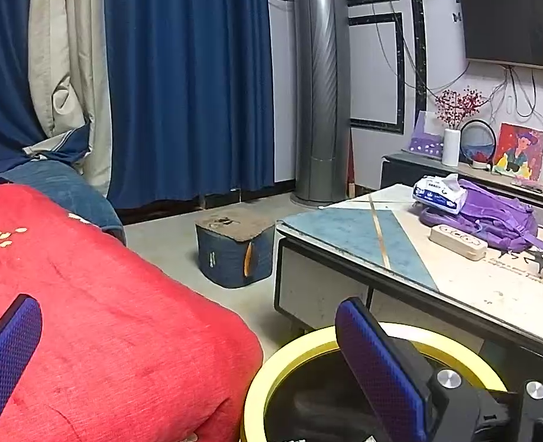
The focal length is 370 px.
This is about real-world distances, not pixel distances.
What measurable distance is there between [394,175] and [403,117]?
22.89 inches

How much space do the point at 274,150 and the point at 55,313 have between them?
235.8 centimetres

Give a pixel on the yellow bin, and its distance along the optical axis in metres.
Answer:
[253, 408], 0.290 metres

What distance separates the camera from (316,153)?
95.75 inches

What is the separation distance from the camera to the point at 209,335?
11.65 inches

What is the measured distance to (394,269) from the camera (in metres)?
0.741

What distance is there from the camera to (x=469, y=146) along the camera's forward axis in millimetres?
1893

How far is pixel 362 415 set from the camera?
43.1 cm

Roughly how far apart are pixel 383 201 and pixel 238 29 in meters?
1.560

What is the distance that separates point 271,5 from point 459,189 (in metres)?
1.965

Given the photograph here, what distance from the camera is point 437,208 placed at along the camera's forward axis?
0.983 metres

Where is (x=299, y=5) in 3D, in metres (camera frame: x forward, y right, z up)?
(2.177, 0.259, 1.453)

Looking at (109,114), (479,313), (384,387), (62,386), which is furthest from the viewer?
(109,114)

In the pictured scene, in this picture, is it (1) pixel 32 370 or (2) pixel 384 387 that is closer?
(2) pixel 384 387

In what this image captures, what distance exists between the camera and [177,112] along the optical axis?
199.5cm

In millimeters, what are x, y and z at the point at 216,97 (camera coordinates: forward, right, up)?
(2134, -324, 761)

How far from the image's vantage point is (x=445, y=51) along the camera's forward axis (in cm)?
189.4

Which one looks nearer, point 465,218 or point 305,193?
point 465,218
